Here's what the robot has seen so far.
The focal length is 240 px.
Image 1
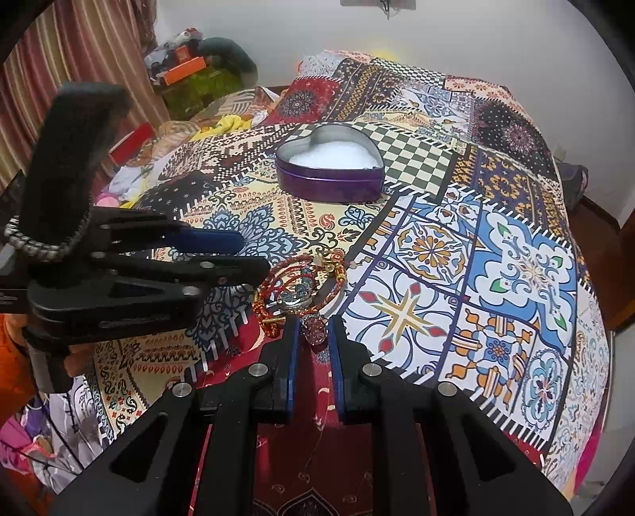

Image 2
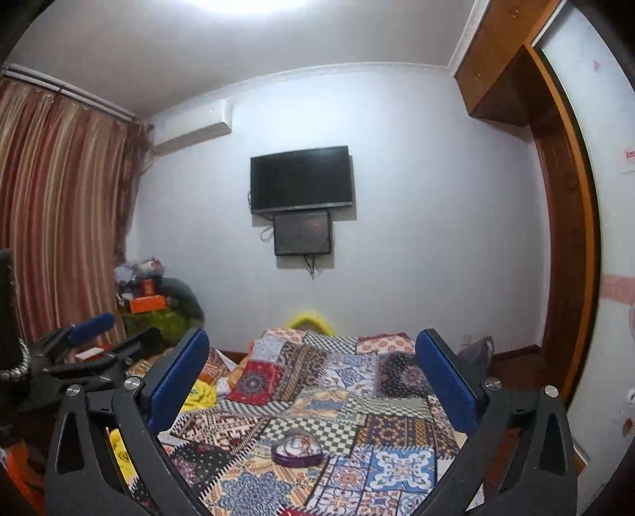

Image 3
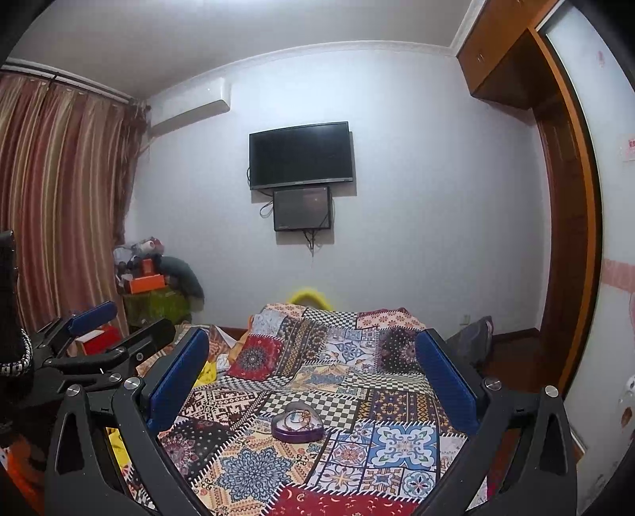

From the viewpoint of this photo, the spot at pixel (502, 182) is one hundred thirty-seven centimetres away.
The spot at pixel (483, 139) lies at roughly one hundred thirty-six centimetres from the camera.
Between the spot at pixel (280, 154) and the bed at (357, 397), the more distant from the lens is the spot at pixel (280, 154).
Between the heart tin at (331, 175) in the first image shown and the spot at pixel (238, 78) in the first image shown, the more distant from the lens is the spot at pixel (238, 78) in the first image shown.
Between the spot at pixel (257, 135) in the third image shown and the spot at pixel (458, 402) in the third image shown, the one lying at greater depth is the spot at pixel (257, 135) in the third image shown.
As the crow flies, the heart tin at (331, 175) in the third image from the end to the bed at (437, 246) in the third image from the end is ten centimetres.
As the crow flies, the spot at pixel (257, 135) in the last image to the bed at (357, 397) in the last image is one hundred seventy-three centimetres.
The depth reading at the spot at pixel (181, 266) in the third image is one hundred seventy-three centimetres.
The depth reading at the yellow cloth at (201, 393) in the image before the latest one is seventy-four centimetres.
